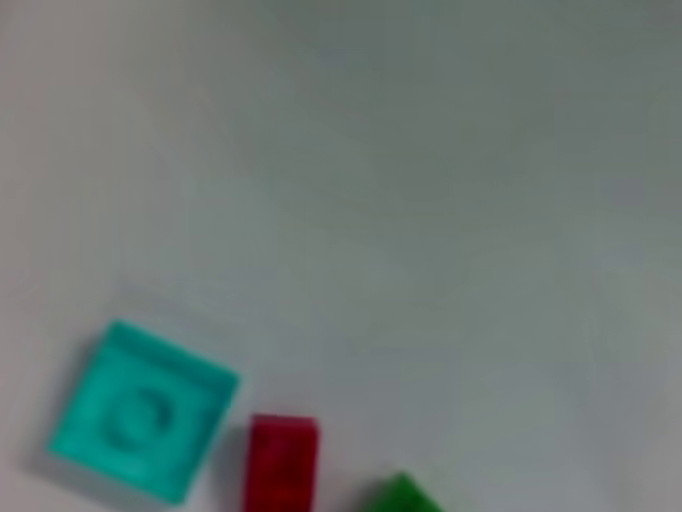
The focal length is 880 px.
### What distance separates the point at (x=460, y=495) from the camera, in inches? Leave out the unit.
8.4

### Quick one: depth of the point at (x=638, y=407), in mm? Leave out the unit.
224

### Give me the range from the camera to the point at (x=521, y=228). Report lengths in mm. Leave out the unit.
228

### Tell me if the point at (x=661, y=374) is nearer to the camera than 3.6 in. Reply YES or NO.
NO

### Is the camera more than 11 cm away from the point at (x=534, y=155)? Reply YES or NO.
YES

